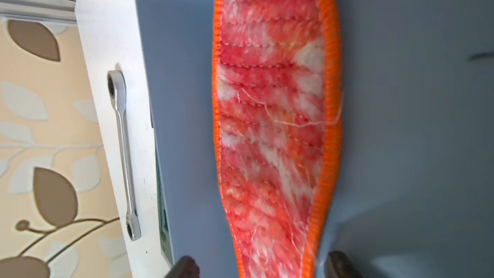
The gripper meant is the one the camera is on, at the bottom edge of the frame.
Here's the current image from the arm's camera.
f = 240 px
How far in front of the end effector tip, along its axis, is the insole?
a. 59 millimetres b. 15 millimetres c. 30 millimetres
c

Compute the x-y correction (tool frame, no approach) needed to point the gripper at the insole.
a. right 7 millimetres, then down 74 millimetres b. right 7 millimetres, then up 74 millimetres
b

